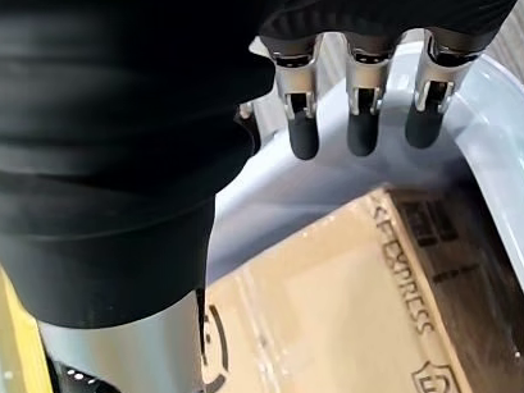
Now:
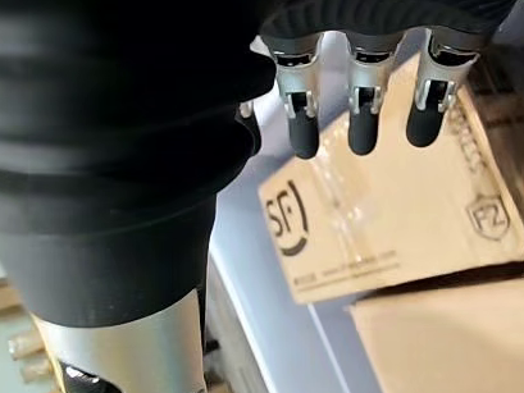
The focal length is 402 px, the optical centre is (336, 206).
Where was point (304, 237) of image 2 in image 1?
[222, 375]
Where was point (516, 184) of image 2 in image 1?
[467, 350]
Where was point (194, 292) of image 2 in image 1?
on the gripper
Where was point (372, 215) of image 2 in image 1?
[303, 363]
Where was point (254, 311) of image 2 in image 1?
out of view
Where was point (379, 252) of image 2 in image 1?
out of view
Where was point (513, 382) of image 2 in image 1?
out of view
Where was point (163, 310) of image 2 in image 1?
on the gripper
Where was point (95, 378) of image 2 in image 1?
on the gripper
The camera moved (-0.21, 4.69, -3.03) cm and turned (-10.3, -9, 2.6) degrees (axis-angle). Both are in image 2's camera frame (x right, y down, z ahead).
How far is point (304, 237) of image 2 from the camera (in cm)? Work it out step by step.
Same point in image 1: (222, 375)
Lens distortion: small
Corrected for the turn = (222, 375) rotated by (10.3, 9, -2.6) degrees = (298, 295)
Parallax in y = 295 - 237 = 58 px
Pixels from centre = 295 - 206 = 89 px
Depth = (focal length · move down - pixels from centre · move ahead) / parallax = (402 · 4.69 - 89 · (-3.03)) / 58 = (1885.38 - (-269.67)) / 58 = 2155.05 / 58 = 37.2 cm
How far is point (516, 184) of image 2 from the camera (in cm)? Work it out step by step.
Same point in image 1: (467, 350)
Lens distortion: small
Corrected for the turn = (467, 350) rotated by (10.3, 9, -2.6) degrees = (538, 272)
Parallax in y = 272 - 184 = 88 px
Pixels from centre = 272 - 206 = 66 px
Depth = (focal length · move down - pixels from centre · move ahead) / parallax = (402 · 4.69 - 66 · (-3.03)) / 88 = (1885.38 - (-199.98)) / 88 = 2085.36 / 88 = 23.7 cm
